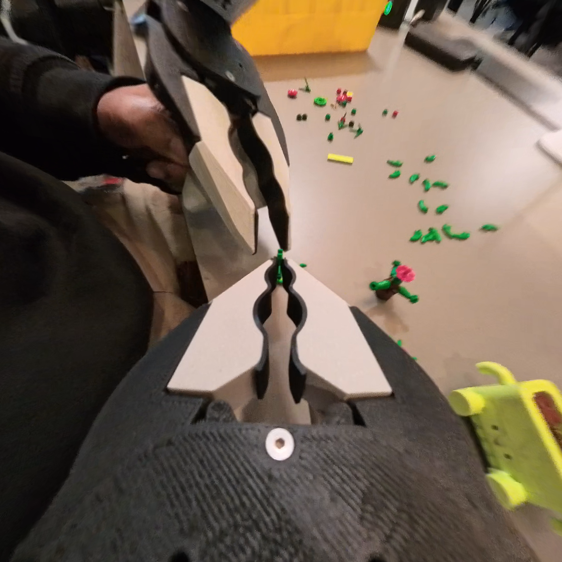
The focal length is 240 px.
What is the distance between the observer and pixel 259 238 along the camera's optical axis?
0.765 feet

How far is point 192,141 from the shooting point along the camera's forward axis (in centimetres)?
12.5

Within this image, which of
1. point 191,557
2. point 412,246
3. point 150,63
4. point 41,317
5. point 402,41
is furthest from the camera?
point 402,41

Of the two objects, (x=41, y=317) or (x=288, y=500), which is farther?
(x=41, y=317)

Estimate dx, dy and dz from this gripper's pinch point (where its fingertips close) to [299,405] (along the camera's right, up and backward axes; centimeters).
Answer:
(1.4, -10.4, -1.6)

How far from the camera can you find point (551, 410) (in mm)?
146

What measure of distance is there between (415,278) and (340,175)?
149mm

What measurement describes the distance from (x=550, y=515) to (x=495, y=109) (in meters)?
0.533

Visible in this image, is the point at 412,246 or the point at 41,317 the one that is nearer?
the point at 41,317

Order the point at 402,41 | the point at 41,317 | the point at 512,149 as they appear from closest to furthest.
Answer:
the point at 41,317, the point at 512,149, the point at 402,41

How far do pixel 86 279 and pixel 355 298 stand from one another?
0.214m

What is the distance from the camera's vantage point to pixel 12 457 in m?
0.111

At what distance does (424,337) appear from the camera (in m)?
0.202

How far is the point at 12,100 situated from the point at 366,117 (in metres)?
0.394

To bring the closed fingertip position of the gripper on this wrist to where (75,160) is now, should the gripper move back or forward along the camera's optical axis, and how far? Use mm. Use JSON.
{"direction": "forward", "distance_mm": 77}

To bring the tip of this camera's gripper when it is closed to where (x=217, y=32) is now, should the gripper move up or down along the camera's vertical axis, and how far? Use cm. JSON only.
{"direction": "up", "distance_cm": 15.0}

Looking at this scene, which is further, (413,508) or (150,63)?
(150,63)

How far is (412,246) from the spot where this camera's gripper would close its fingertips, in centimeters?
16.7

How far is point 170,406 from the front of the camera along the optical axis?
60 mm

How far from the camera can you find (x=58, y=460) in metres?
0.122

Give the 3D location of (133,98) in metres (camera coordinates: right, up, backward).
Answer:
(-0.111, 0.137, -0.177)

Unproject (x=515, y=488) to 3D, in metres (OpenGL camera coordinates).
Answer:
(0.138, -0.122, -0.139)

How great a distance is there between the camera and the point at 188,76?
13.3 cm

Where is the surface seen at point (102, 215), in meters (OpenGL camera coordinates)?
(-0.205, 0.075, -0.271)

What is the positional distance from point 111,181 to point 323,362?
35.7 centimetres

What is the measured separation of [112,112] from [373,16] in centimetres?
48.6

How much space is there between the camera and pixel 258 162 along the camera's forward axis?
0.561 ft
